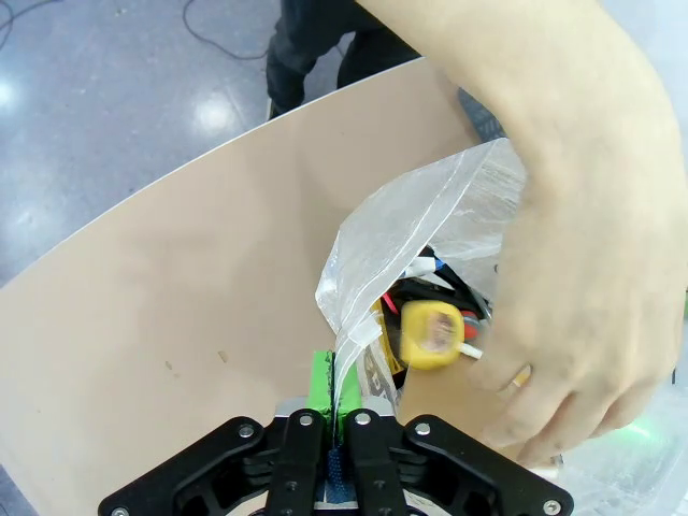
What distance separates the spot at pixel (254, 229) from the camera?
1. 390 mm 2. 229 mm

1

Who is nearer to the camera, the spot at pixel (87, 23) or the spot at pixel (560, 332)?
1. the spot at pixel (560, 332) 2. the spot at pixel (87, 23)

1

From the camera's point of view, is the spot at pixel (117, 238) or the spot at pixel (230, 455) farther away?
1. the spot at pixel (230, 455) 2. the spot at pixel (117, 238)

2

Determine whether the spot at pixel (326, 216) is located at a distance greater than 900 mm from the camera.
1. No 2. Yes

1

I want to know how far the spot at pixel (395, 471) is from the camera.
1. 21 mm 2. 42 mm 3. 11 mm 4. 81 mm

4

